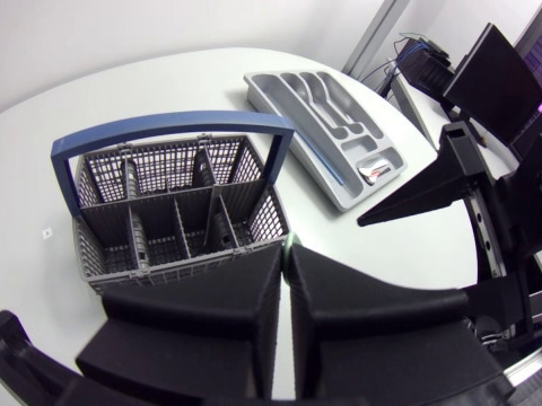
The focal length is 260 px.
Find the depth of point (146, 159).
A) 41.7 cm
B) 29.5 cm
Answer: B
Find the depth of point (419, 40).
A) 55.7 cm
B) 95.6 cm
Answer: B
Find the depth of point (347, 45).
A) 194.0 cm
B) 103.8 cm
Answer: B
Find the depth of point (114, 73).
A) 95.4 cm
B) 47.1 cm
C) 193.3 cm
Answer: B
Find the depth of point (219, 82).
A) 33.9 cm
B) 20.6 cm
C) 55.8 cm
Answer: C
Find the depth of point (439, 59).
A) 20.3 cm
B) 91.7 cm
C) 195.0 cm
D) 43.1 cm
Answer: B
